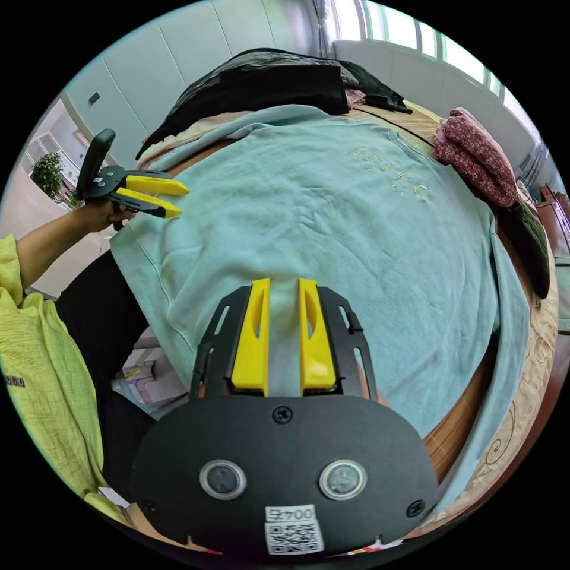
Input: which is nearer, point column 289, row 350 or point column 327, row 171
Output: point column 289, row 350
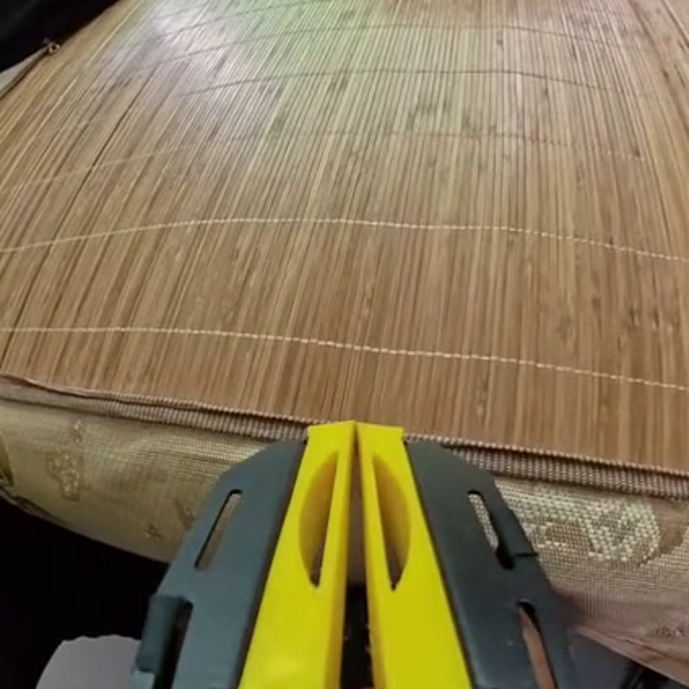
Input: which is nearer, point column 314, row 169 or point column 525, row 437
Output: point column 525, row 437
